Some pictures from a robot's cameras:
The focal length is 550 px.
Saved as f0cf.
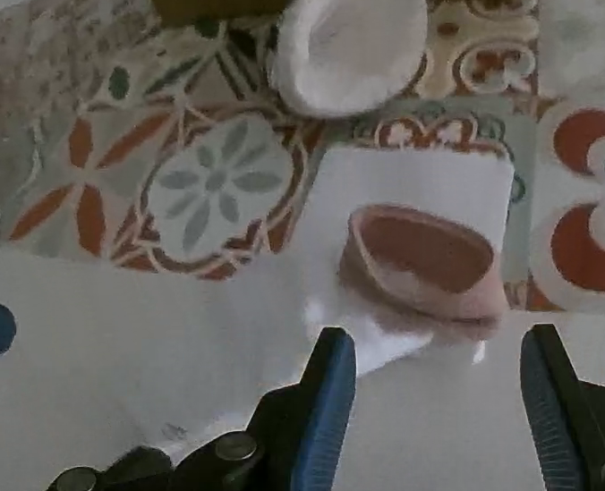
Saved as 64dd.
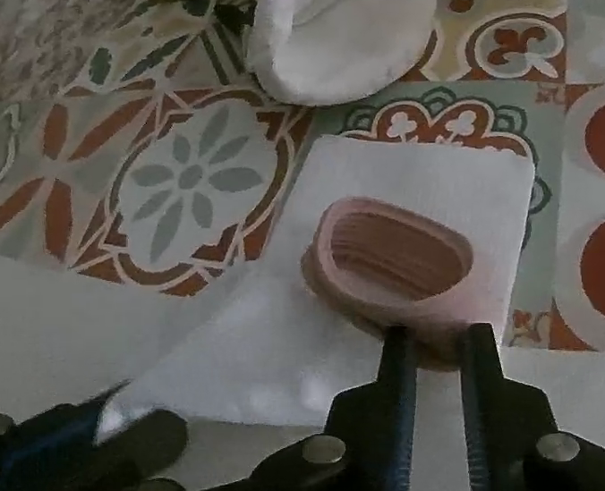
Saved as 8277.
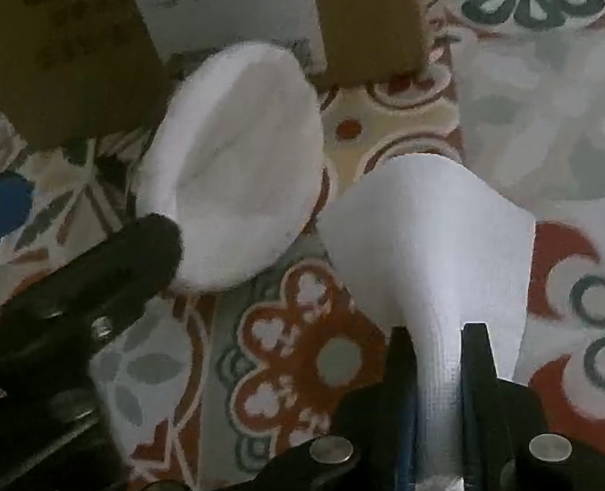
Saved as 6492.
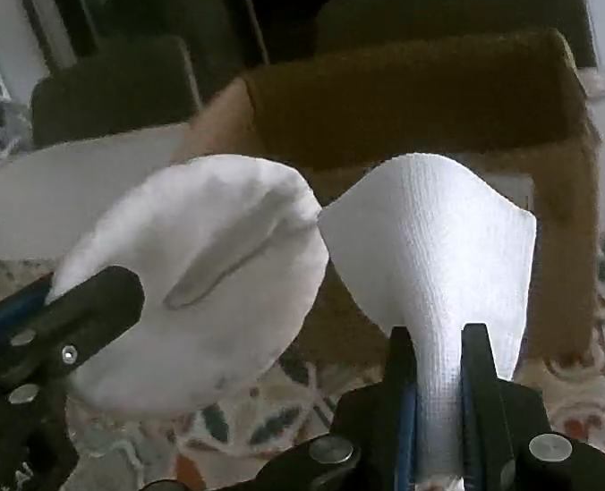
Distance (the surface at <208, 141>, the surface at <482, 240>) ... 260 mm
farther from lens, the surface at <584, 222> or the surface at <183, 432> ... the surface at <183, 432>
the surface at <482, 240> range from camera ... 133 mm
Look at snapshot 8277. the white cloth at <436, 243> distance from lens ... 126 mm
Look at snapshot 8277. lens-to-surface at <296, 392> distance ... 170 mm
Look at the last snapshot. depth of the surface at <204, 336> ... 168 mm
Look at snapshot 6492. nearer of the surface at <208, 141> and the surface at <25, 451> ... the surface at <25, 451>
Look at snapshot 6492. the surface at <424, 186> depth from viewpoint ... 136 mm
